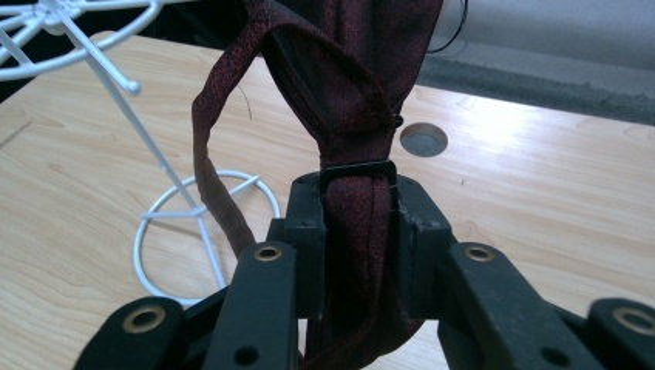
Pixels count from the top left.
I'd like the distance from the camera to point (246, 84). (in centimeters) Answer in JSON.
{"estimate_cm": 42.6}
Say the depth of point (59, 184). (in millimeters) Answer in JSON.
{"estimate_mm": 366}
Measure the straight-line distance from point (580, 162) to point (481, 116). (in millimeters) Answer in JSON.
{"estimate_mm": 100}
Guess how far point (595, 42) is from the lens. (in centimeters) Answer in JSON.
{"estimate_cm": 122.6}
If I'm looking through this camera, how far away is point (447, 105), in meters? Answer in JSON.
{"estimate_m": 0.369}
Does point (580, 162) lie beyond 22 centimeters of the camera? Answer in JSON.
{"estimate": true}
